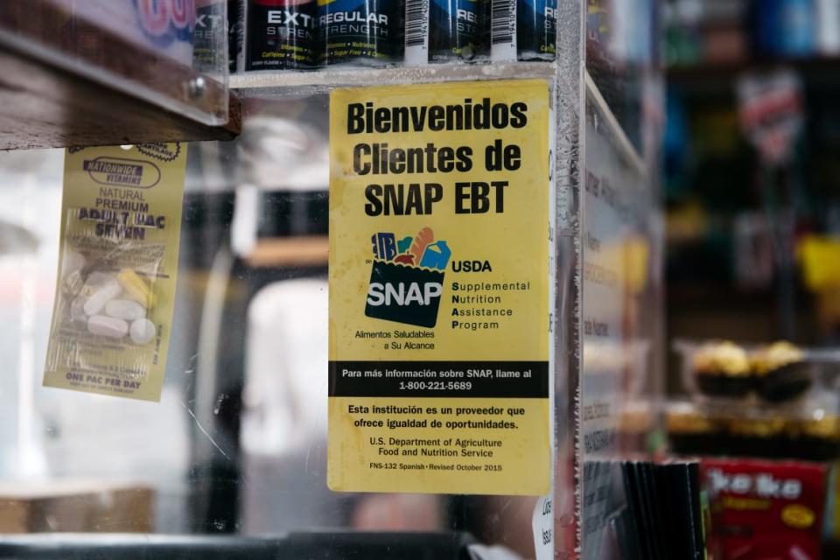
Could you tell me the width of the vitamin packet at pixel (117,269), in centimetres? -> 5.4 centimetres
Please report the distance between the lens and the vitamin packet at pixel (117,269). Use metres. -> 0.672 metres
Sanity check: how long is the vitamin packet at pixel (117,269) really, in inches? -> 4.5 inches
